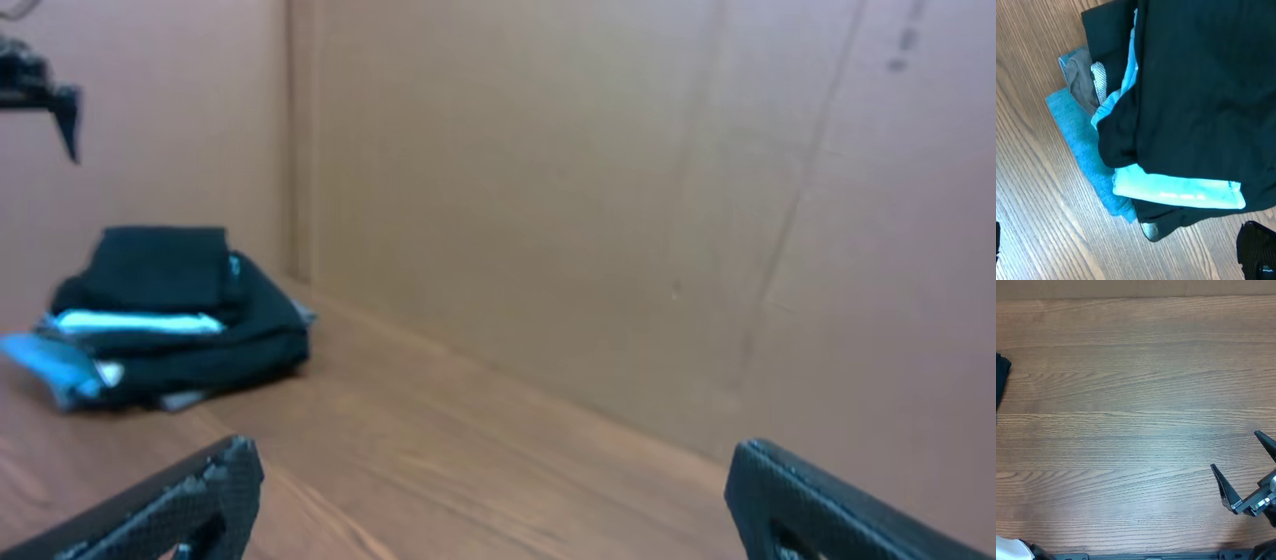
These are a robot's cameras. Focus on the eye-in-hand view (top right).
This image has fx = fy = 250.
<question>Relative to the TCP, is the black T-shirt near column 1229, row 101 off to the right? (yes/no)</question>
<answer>yes</answer>
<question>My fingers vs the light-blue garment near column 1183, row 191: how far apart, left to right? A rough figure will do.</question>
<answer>right 70 mm</answer>
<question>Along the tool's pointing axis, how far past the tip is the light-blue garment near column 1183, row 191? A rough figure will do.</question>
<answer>about 158 mm</answer>
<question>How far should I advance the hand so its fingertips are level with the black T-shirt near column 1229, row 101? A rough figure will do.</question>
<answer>about 165 mm</answer>
